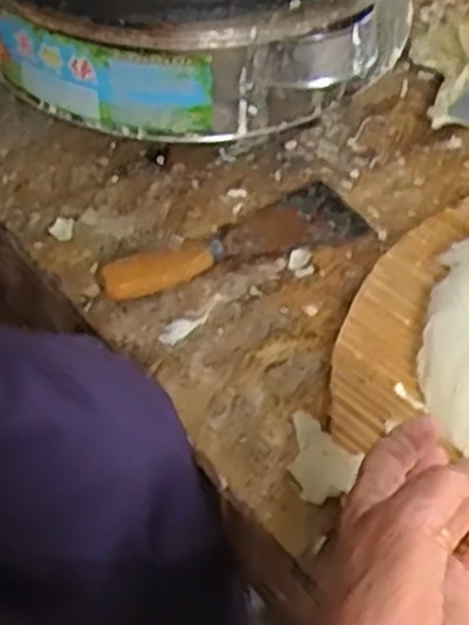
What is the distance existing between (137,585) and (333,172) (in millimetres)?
347

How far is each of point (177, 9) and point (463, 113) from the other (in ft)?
0.862

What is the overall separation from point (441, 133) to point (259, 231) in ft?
0.622

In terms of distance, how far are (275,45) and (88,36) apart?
0.437 feet

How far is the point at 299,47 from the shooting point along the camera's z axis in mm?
623

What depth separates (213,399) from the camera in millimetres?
543

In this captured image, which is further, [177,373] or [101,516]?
[177,373]

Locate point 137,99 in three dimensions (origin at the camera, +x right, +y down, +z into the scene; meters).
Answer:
(-0.072, -0.159, 0.645)

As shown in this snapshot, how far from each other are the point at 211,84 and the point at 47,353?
10.36 inches

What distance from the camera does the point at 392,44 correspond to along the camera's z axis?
28.39 inches

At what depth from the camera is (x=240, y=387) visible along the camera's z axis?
1.802ft

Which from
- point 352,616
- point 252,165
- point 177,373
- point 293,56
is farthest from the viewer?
point 252,165

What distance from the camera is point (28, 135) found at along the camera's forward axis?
0.725 metres

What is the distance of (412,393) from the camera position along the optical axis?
0.514 metres

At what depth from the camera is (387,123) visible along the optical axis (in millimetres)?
730

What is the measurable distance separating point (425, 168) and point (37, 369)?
369 millimetres

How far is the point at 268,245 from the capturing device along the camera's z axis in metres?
0.630

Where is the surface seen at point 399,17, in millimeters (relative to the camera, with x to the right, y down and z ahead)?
(137, -245, 717)

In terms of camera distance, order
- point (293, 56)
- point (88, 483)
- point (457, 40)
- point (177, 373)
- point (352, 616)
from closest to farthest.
point (352, 616), point (88, 483), point (177, 373), point (293, 56), point (457, 40)

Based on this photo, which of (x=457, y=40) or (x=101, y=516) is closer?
(x=101, y=516)

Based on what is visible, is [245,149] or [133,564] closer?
[133,564]

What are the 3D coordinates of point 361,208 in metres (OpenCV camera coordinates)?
(0.097, -0.079, 0.657)

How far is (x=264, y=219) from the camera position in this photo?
2.106 feet
